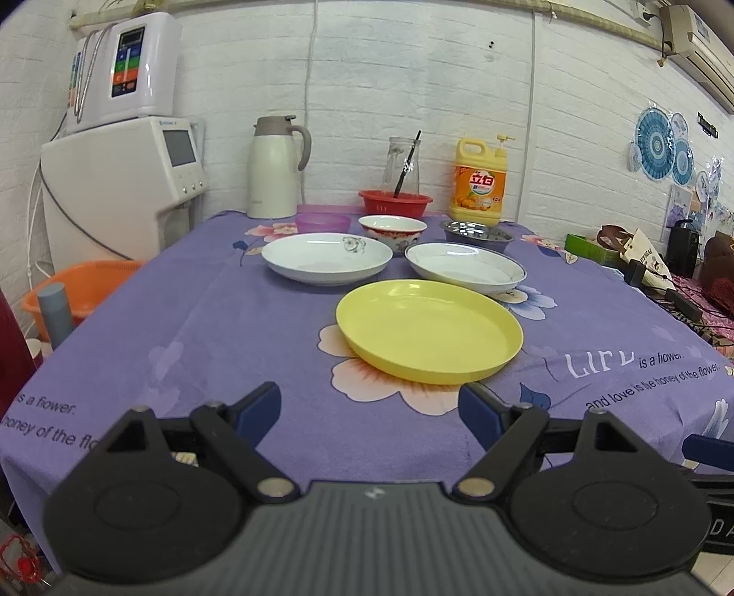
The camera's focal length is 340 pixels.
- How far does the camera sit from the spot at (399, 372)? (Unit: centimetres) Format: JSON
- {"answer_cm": 26.2}
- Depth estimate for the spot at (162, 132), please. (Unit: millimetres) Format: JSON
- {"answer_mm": 579}
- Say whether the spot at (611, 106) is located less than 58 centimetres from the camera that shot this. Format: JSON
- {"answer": false}
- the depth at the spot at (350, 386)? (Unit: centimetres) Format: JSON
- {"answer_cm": 25.6}
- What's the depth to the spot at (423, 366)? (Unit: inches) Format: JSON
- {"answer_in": 11.0}
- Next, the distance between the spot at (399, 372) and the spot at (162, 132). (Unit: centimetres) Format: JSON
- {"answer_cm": 73.7}
